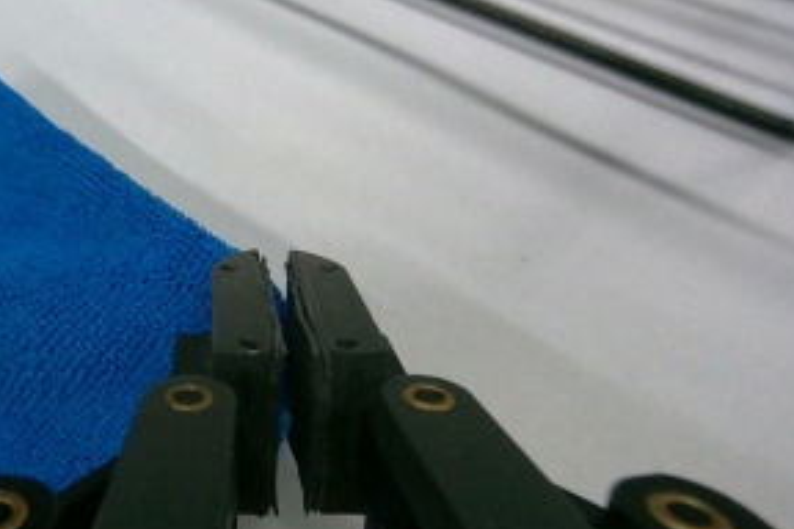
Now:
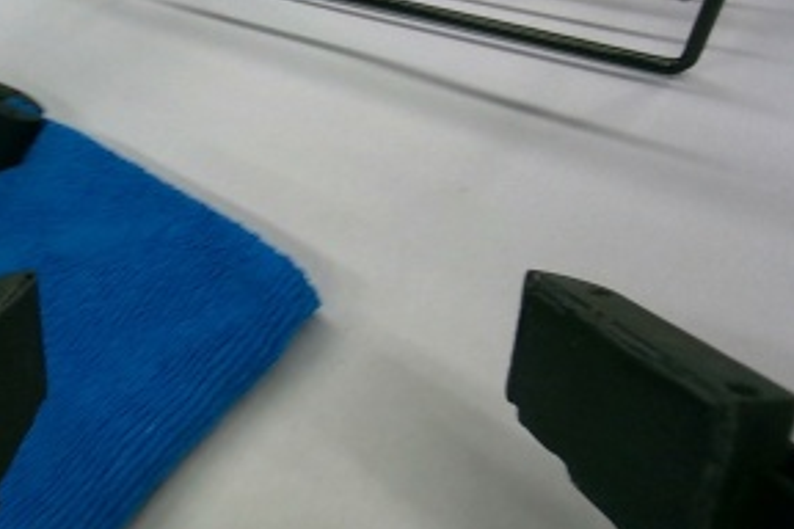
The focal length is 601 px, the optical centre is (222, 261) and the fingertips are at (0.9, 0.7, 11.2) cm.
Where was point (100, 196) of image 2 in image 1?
[54, 203]
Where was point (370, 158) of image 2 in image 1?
[410, 198]
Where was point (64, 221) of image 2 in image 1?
[7, 232]
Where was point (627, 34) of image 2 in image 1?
[740, 78]
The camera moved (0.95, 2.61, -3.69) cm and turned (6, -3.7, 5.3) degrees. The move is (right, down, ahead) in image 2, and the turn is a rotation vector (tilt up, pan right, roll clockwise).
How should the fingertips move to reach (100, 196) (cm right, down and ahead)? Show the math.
In image 1: (54, 203)
Lens distortion: small
Corrected for the turn = (54, 203) rotated by (-6, 3.7, -5.3) degrees = (94, 280)
Parallax in y = 280 - 196 = 84 px
Pixels from centre = 280 - 261 = 19 px
Depth = (focal length * move down - pixels from centre * move ahead) / parallax = (601 * 2.61 - 19 * (-3.69)) / 84 = (1568.61 - (-70.11)) / 84 = 1638.72 / 84 = 19.5 cm
Right of the camera = (x - centre x) * depth / focal length = (100 - 222) * 19.5 / 601 = -4.0 cm
Down from the camera = (y - centre y) * depth / focal length = (196 - 261) * 19.5 / 601 = -2.1 cm
Offset = (right, down, depth) - fingertips = (-4.0, -2.1, 19.5) - (0.9, 0.7, 11.2) = (-4.9, -2.8, 8.3) cm
Between the fingers? no
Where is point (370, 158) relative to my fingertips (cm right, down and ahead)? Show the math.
In image 1: (410, 198)
Lens distortion: small
Corrected for the turn = (410, 198) rotated by (-6, 3.7, -5.3) degrees = (448, 241)
Parallax in y = 241 - 158 = 83 px
Pixels from centre = 241 - 261 = -20 px
Depth = (focal length * move down - pixels from centre * move ahead) / parallax = (601 * 2.61 - (-20) * (-3.69)) / 83 = (1568.61 - 73.8) / 83 = 1494.81 / 83 = 18.0 cm
Right of the camera = (x - centre x) * depth / focal length = (370 - 222) * 18.0 / 601 = 4.4 cm
Down from the camera = (y - centre y) * depth / focal length = (158 - 261) * 18.0 / 601 = -3.1 cm
Offset = (right, down, depth) - fingertips = (4.4, -3.1, 18.0) - (0.9, 0.7, 11.2) = (3.5, -3.8, 6.8) cm
Between the fingers? no
